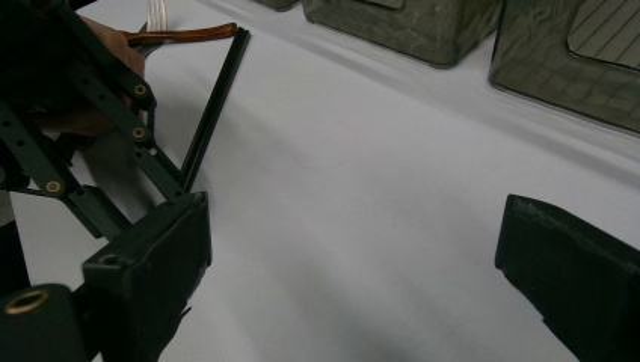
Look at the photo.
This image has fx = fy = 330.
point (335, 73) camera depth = 9.2 in
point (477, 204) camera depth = 5.9 in
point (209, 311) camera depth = 5.8 in
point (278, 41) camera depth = 10.9 in
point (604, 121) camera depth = 6.3 in
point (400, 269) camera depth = 5.5 in
